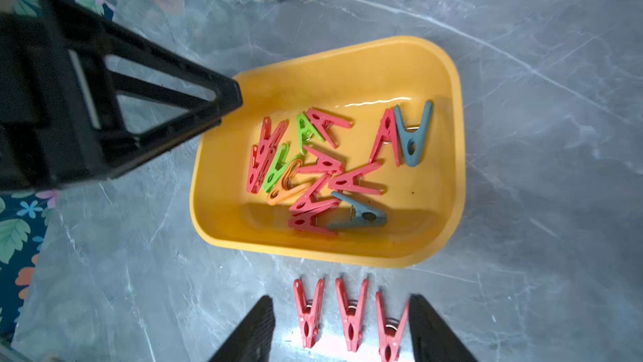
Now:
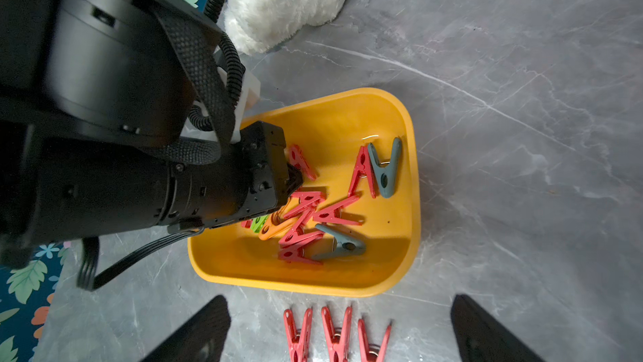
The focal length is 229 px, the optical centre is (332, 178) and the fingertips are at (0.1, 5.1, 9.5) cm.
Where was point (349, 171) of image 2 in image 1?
[370, 137]
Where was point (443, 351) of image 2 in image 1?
[467, 328]
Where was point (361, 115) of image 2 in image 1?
[390, 72]
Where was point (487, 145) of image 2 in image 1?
[529, 114]
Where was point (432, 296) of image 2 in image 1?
[458, 272]
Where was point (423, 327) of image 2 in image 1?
[447, 302]
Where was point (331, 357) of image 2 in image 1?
[345, 329]
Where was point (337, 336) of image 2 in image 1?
[352, 308]
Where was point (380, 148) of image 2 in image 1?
[407, 112]
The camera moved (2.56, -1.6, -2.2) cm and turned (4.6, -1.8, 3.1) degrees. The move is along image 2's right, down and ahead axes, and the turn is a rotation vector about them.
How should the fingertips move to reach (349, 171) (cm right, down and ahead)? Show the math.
Match in image 1: (370, 137)
Lens distortion: small
Without the rotation = (370, 137) rotated by (-4.6, 1.8, -3.1) degrees = (375, 153)
Parallax in x = 375 - 349 = 26 px
Pixels from centre = 375 - 332 = 43 px
Depth = (focal length * move right - pixels from centre * move ahead) / parallax = (229 * 2.56 - 43 * (-2.2)) / 26 = (586.24 - (-94.6)) / 26 = 680.84 / 26 = 26.2 cm
Right of the camera = (x - centre x) * depth / focal length = (349 - 332) * 26.2 / 229 = 1.9 cm
Down from the camera = (y - centre y) * depth / focal length = (171 - 178) * 26.2 / 229 = -0.8 cm
From the fingertips = (right, down, depth) - fingertips = (1.9, -0.8, 26.2) - (0.1, 5.1, 9.5) = (1.8, -5.9, 16.7) cm
If I closed now, would that point be between the fingertips? no
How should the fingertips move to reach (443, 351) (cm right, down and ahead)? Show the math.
Match in image 1: (467, 328)
Lens distortion: small
Without the rotation = (467, 328) rotated by (-4.6, 1.8, -3.1) degrees = (494, 351)
Parallax in x = 494 - 443 = 51 px
Pixels from centre = 494 - 332 = 162 px
Depth = (focal length * move right - pixels from centre * move ahead) / parallax = (229 * 2.56 - 162 * (-2.2)) / 51 = (586.24 - (-356.4)) / 51 = 942.64 / 51 = 18.5 cm
Right of the camera ≈ 9.0 cm
Down from the camera ≈ 13.1 cm
From the fingertips = (right, down, depth) - fingertips = (9.0, 13.1, 18.5) - (0.1, 5.1, 9.5) = (8.9, 8.0, 9.0) cm
If I closed now, would that point be between the fingertips? no
